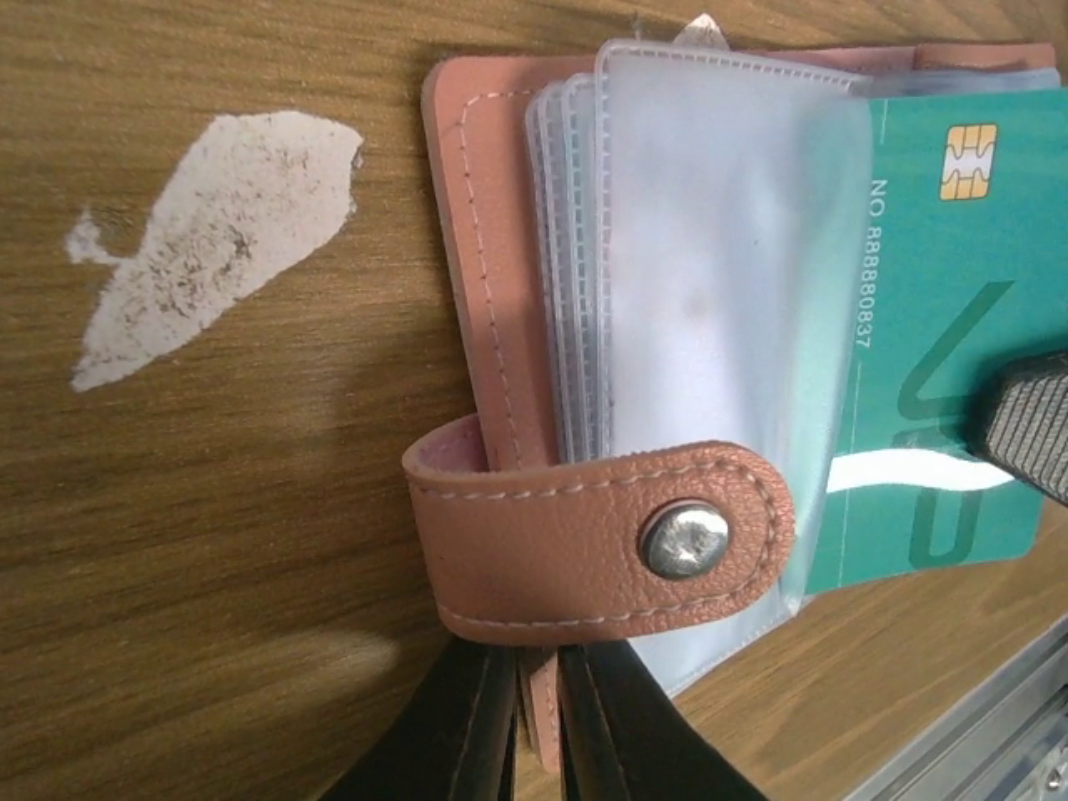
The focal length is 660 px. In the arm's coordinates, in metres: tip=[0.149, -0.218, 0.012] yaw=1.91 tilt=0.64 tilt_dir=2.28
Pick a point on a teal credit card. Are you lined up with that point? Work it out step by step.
Teal credit card: at (965, 242)
Where the gripper would land if lowered vertically: (536, 642)
Error right in the image ~ 0.073 m
Error up in the image ~ 0.056 m
Image right, in the arm's axes = (cos(yaw), sin(yaw)) = (cos(1.91), sin(1.91)) = (-0.333, 0.943)
Image up, in the arm's axes = (-sin(yaw), cos(yaw)) = (-0.943, -0.333)
Move = error right * image right + error up * image up = 0.073 * (-0.333, 0.943) + 0.056 * (-0.943, -0.333) = (-0.077, 0.050) m
Target = tip + move = (0.149, -0.218) + (-0.077, 0.050) = (0.072, -0.168) m
Distance to move = sqrt((-0.077)**2 + 0.050**2) = 0.092 m
Lined up (within 0.02 m)? 0.092 >= 0.02, so no
